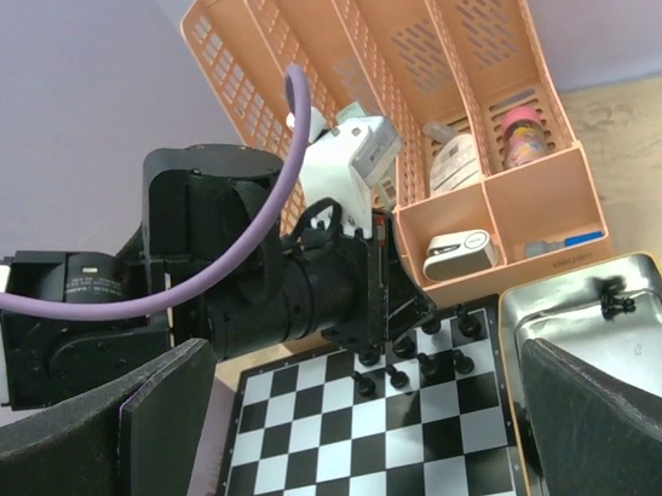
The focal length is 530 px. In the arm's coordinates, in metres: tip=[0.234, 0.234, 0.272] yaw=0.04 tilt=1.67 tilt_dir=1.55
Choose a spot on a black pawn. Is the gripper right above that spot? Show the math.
Black pawn: at (462, 363)
Spot straight below the gripper: below the image
Offset right in the image ≈ -0.037 m
Offset up in the image ≈ 0.168 m
Image right, in the arm's axes = (cos(yaw), sin(yaw)) = (cos(0.04), sin(0.04)) = (0.999, 0.040)
Image up, in the arm's axes = (-sin(yaw), cos(yaw)) = (-0.040, 0.999)
Move = offset right × image right + offset up × image up = -0.037 × (0.999, 0.040) + 0.168 × (-0.040, 0.999) = (-0.044, 0.166) m
Goal = tip + move = (0.234, 0.234) + (-0.044, 0.166) = (0.190, 0.400) m
Length of the move = √((-0.044)² + 0.166²) = 0.172 m
Lined up (within 0.02 m)? 0.172 ≥ 0.02, so no
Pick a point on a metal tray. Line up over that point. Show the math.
Metal tray: at (638, 345)
Spot straight below the gripper: below the image
Offset right in the image ≈ 0.090 m
Offset up in the image ≈ 0.153 m
Image right, in the arm's axes = (cos(yaw), sin(yaw)) = (cos(0.04), sin(0.04)) = (0.999, 0.040)
Image up, in the arm's axes = (-sin(yaw), cos(yaw)) = (-0.040, 0.999)
Move = offset right × image right + offset up × image up = 0.090 × (0.999, 0.040) + 0.153 × (-0.040, 0.999) = (0.084, 0.156) m
Goal = tip + move = (0.234, 0.234) + (0.084, 0.156) = (0.318, 0.390) m
Length of the move = √(0.084² + 0.156²) = 0.177 m
Lined up to begin with (within 0.02 m)? 0.177 ≥ 0.02, so no
